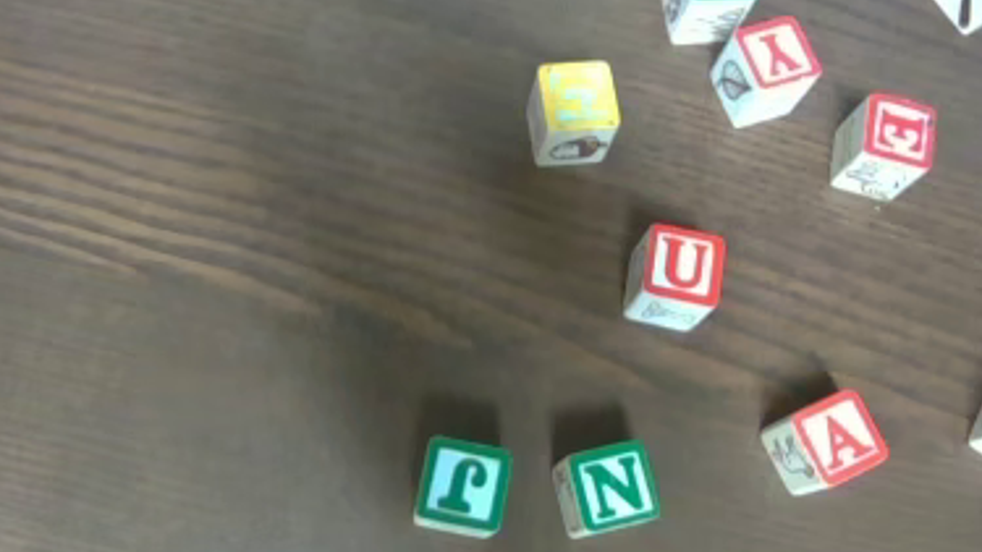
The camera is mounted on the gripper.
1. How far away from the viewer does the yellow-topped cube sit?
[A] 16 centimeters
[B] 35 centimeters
[B] 35 centimeters
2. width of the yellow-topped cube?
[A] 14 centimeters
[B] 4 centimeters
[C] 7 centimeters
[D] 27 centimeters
[B] 4 centimeters
